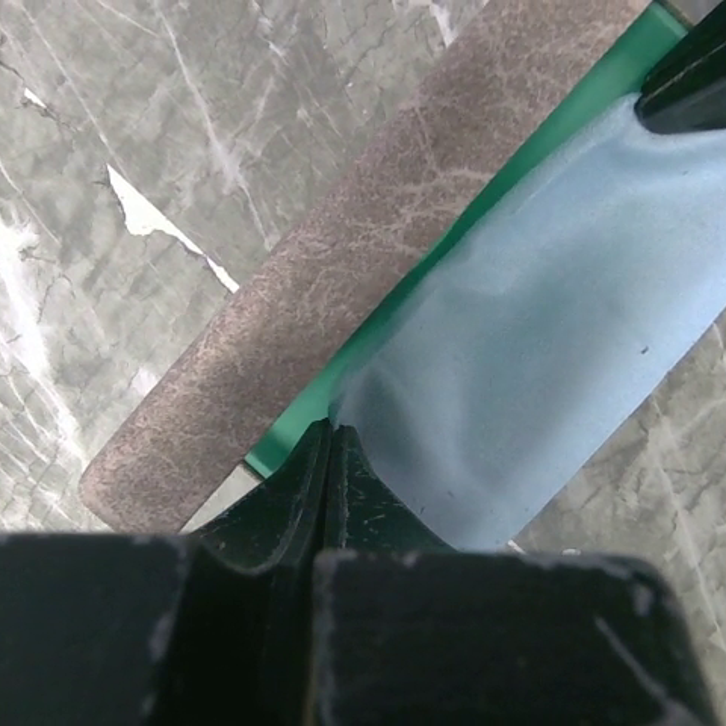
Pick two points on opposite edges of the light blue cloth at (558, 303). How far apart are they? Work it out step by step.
True size ≈ 6.3 cm
Endpoints: (475, 226), (651, 389)
Apparent size = sqrt((651 - 475)^2 + (389 - 226)^2) = 240 px
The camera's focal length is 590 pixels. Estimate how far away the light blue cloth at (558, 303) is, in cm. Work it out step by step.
Distance = focal length * true size / apparent size = 590 * 6.3 / 240 = 15.5 cm
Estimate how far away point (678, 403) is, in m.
0.175
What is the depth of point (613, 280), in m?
0.150
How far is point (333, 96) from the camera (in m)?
0.162
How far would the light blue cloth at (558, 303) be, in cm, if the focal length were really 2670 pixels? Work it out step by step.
Distance = focal length * true size / apparent size = 2670 * 6.3 / 240 = 70.1 cm
